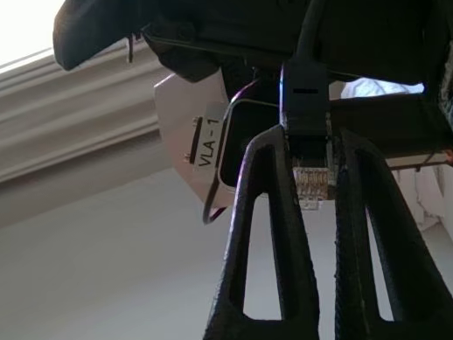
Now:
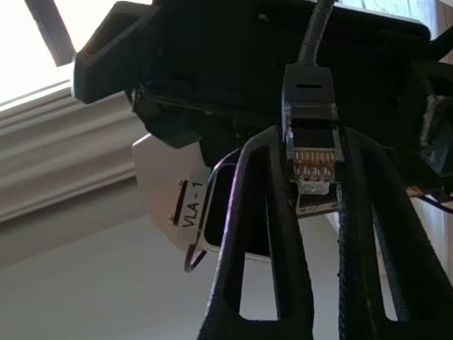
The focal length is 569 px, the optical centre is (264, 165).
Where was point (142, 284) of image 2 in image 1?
[173, 233]
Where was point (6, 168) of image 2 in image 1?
[41, 117]
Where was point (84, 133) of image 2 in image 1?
[116, 83]
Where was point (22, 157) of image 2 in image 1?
[56, 107]
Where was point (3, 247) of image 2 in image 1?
[40, 194]
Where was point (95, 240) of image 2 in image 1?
[128, 189]
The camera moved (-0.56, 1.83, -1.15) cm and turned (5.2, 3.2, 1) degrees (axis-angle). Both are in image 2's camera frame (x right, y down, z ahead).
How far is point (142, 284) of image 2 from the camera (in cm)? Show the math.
In image 1: (173, 233)
Lens distortion: small
Without the rotation = (173, 233) rotated by (-5.2, -3.2, -1) degrees = (140, 289)
Parallax in y = 289 - 284 = 5 px, too small to triangulate
Depth by eye ≈ 235.3 cm
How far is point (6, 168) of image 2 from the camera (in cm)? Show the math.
In image 1: (41, 117)
Lens distortion: small
Without the rotation = (41, 117) rotated by (-5.2, -3.2, -1) degrees = (4, 172)
Parallax in y = 172 - 168 = 4 px, too small to triangulate
Depth by eye ≈ 244.3 cm
